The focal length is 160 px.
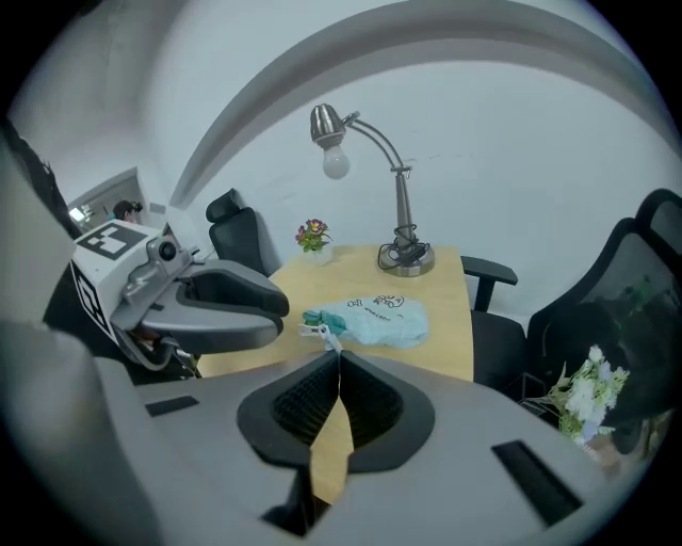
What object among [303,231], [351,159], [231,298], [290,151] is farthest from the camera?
[290,151]

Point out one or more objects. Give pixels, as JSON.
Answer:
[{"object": "mint-green fabric pouch", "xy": [379, 320]}]

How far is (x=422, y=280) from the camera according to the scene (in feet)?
1.188

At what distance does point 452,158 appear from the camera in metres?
0.426

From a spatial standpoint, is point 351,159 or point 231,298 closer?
point 231,298

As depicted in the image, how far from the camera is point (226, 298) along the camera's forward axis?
0.135 metres

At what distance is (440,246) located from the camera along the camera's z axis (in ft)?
1.533

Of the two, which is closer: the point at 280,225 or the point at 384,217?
the point at 384,217

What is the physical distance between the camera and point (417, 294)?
0.330 metres

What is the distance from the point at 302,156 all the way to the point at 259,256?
685mm

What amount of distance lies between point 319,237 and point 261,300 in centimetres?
38.2

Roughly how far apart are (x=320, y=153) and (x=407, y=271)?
0.613 metres

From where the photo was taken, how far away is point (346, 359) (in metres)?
0.097

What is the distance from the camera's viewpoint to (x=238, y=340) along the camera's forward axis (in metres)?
0.087

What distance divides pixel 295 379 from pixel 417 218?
2.275 feet

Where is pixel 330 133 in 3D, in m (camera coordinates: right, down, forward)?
(-0.015, -0.217, 0.206)

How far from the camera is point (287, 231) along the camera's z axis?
3.084 ft

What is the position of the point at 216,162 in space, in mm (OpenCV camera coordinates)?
(-855, -758, 817)
